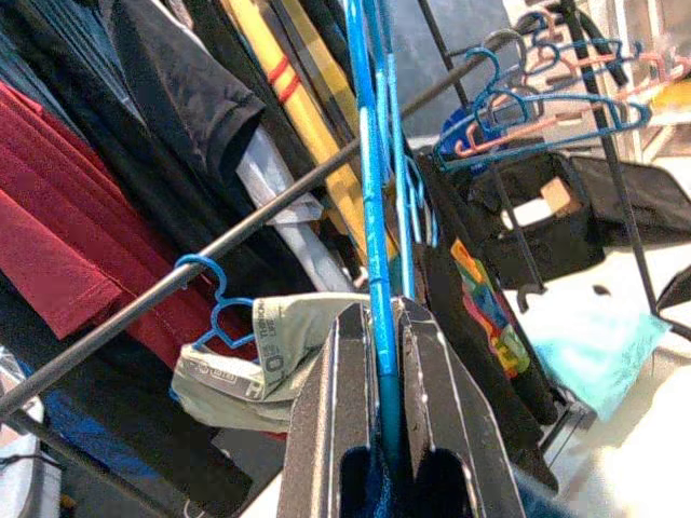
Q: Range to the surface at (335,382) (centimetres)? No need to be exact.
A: I'd estimate 7 cm.
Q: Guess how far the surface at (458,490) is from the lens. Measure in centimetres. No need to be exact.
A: Depth: 6 cm.
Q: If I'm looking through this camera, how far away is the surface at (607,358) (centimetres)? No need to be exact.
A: That's 92 cm.
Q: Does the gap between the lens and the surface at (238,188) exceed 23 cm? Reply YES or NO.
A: YES
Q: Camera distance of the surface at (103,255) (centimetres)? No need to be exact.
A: It's 55 cm away.
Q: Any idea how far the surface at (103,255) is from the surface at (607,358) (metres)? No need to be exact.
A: Roughly 0.96 m.
